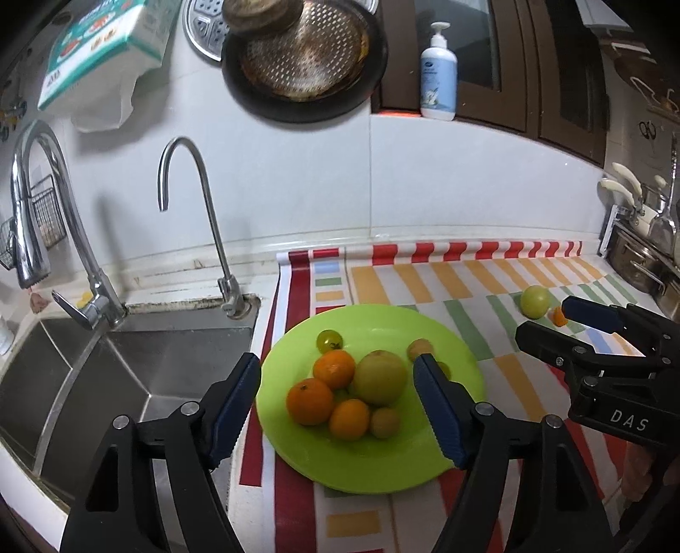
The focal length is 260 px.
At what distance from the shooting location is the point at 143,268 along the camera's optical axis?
1.352 ft

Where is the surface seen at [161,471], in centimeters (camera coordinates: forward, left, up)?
(31.6, 33.0, -34.1)

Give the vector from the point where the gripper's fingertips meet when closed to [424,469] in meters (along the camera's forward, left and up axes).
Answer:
(0.028, -0.068, -0.104)

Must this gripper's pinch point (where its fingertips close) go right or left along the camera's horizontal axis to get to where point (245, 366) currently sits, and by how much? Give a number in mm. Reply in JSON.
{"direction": "left", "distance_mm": 38}

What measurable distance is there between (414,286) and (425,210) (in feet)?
0.451

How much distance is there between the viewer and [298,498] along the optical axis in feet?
0.515

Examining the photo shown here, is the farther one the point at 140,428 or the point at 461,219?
the point at 461,219

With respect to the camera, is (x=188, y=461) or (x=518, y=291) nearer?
(x=188, y=461)

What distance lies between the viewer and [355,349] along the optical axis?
284mm

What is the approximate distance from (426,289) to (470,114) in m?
0.356

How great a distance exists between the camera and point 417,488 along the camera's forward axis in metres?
0.158

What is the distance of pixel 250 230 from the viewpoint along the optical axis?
1.342 feet

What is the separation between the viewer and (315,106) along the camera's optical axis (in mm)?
284

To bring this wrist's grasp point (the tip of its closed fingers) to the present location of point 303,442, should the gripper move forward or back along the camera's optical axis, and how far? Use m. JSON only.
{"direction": "forward", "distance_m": 0.056}

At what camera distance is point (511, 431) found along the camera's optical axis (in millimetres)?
61

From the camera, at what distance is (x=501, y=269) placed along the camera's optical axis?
1.379 feet

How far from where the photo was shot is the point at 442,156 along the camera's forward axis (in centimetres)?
35.8

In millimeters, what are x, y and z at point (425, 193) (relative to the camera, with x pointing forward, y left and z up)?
(395, -147, 159)

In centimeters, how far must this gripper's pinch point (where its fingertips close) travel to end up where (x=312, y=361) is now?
14.5

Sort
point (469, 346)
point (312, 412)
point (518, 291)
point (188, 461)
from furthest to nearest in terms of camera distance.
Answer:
point (518, 291), point (469, 346), point (312, 412), point (188, 461)

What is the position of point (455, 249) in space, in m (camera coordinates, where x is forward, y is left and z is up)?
(0.428, -0.211, 0.071)

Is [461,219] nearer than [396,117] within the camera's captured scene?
No

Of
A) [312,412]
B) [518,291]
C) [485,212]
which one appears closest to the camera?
[312,412]

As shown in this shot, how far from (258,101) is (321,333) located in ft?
1.016

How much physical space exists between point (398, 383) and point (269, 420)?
0.378 feet

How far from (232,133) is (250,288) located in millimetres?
248

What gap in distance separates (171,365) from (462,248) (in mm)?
564
